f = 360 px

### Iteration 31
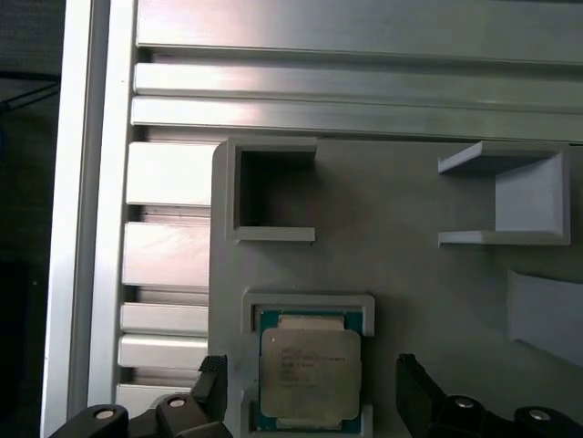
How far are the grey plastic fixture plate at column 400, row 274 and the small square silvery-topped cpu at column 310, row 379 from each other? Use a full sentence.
From the grey plastic fixture plate at column 400, row 274 to the small square silvery-topped cpu at column 310, row 379 it is 6.3 cm.

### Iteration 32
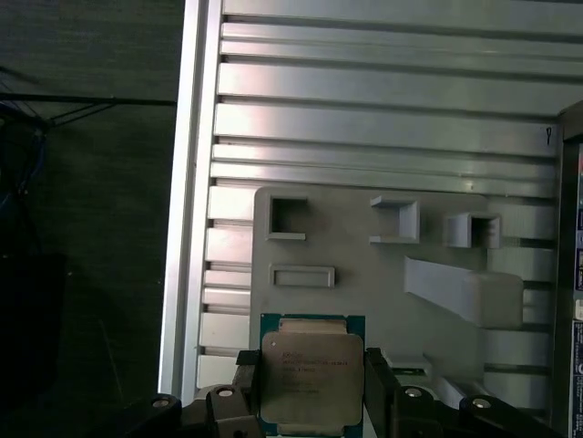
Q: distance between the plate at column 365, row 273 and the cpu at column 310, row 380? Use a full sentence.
The plate at column 365, row 273 and the cpu at column 310, row 380 sit about 19.5 cm from each other.

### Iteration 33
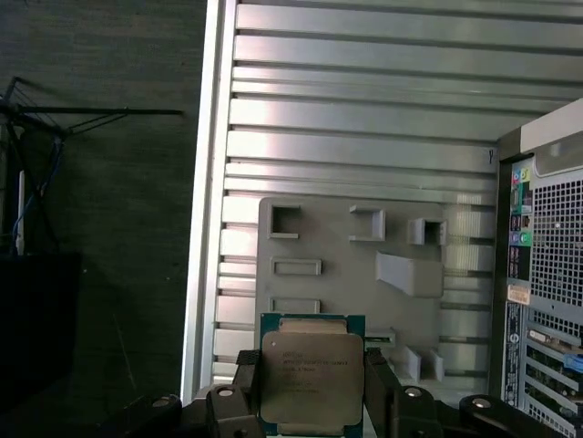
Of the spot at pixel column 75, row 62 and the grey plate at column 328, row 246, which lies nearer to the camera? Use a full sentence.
Checking the spot at pixel column 75, row 62 against the grey plate at column 328, row 246, the one with less depth is the grey plate at column 328, row 246.
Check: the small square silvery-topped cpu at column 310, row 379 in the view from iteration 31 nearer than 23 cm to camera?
yes
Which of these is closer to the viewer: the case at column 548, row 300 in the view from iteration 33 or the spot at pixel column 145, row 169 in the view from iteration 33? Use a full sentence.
Of the case at column 548, row 300 in the view from iteration 33 and the spot at pixel column 145, row 169 in the view from iteration 33, the shallower in depth is the case at column 548, row 300 in the view from iteration 33.

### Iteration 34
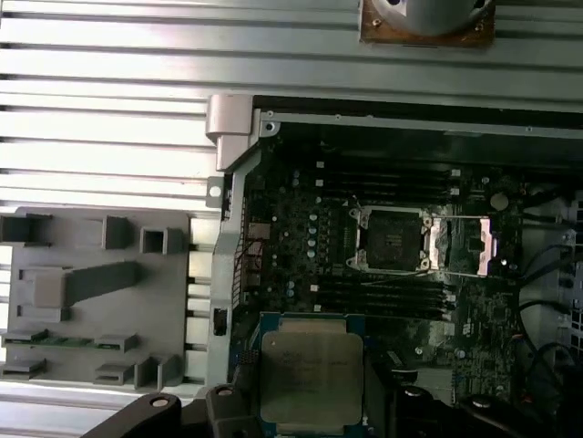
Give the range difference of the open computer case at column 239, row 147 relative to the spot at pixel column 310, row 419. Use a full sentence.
With the spot at pixel column 310, row 419 set to zero depth, the open computer case at column 239, row 147 sits at 11.9 cm.
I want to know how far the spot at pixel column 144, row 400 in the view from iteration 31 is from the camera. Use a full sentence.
In camera coordinates, the spot at pixel column 144, row 400 in the view from iteration 31 has a depth of 17.6 cm.
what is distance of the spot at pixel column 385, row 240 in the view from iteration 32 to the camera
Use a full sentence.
The photo places the spot at pixel column 385, row 240 in the view from iteration 32 at a depth of 29.6 cm.
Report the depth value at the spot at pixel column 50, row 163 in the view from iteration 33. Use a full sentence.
Relative to the camera, the spot at pixel column 50, row 163 in the view from iteration 33 sits at a depth of 123.0 cm.
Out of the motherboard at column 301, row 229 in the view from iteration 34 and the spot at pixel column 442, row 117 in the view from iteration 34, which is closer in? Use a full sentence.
Between the spot at pixel column 442, row 117 in the view from iteration 34 and the motherboard at column 301, row 229 in the view from iteration 34, the nearer to the camera turns out to be the spot at pixel column 442, row 117 in the view from iteration 34.
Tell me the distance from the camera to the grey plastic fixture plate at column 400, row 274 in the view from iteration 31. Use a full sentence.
The grey plastic fixture plate at column 400, row 274 in the view from iteration 31 has a depth from the camera of 17.0 cm.
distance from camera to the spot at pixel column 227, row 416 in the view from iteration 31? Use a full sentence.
The camera sees the spot at pixel column 227, row 416 in the view from iteration 31 at a depth of 16.6 cm.
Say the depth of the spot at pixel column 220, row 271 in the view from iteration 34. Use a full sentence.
The camera is separated from the spot at pixel column 220, row 271 in the view from iteration 34 by 26.2 cm.
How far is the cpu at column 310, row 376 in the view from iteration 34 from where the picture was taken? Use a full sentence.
The estimated depth of the cpu at column 310, row 376 in the view from iteration 34 from the camera is 14.9 cm.
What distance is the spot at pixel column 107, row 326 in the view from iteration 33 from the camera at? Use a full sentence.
Along the camera's viewing axis, the spot at pixel column 107, row 326 in the view from iteration 33 is 127.5 cm out.
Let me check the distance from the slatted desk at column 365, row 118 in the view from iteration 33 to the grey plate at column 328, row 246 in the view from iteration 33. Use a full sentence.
The distance from the slatted desk at column 365, row 118 in the view from iteration 33 to the grey plate at column 328, row 246 in the view from iteration 33 is 16.3 cm.
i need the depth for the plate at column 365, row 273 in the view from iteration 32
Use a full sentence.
The camera is separated from the plate at column 365, row 273 in the view from iteration 32 by 33.4 cm.
